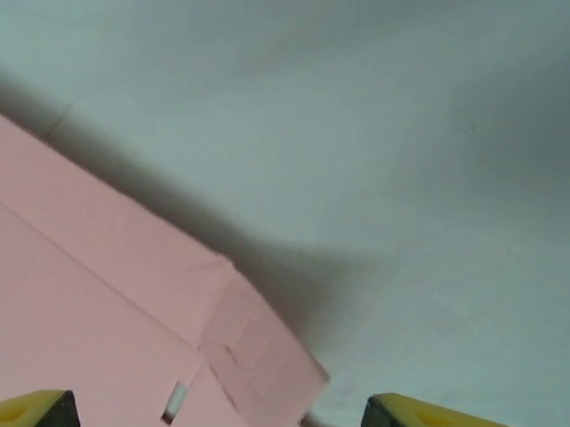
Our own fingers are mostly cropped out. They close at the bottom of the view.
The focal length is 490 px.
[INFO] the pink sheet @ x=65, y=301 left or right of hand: Left.
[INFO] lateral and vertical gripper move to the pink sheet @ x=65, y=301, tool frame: Left by 6.3 cm / down by 4.2 cm.
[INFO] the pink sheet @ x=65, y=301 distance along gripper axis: 9.9 cm.
